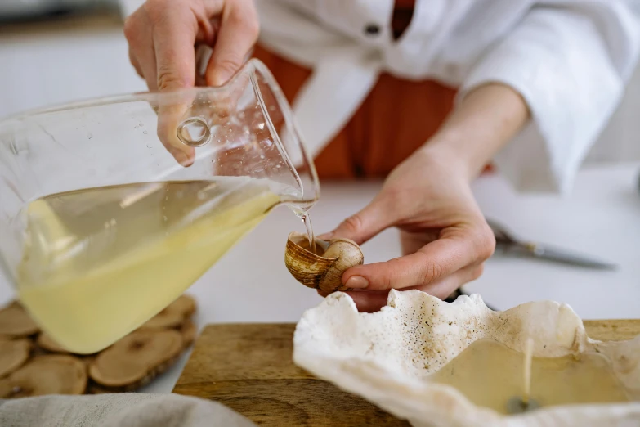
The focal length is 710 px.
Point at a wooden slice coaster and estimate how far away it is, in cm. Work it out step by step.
Position in the image: (136, 359)
Endpoints: (91, 379), (181, 338)
Size in pixels = √((181 − 91)² + (379 − 338)²) = 99 px
Real size ≈ 5.7 cm
Depth = focal length × real size ÷ size in pixels = 710 × 5.7 ÷ 99 = 40.9 cm
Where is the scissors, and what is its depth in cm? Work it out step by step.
Position in the image: (542, 250)
Endpoints: (486, 221), (614, 268)
Size in pixels = √((614 − 486)² + (268 − 221)²) = 136 px
Real size ≈ 9.6 cm
Depth = focal length × real size ÷ size in pixels = 710 × 9.6 ÷ 136 = 50.1 cm
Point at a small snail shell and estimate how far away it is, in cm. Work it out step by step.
Position in the image: (321, 261)
Endpoints: (284, 258), (361, 263)
Size in pixels = √((361 − 284)² + (263 − 258)²) = 77 px
Real size ≈ 4.0 cm
Depth = focal length × real size ÷ size in pixels = 710 × 4.0 ÷ 77 = 36.9 cm
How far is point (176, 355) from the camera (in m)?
0.418
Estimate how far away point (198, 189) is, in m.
0.353
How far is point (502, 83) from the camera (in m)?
0.496
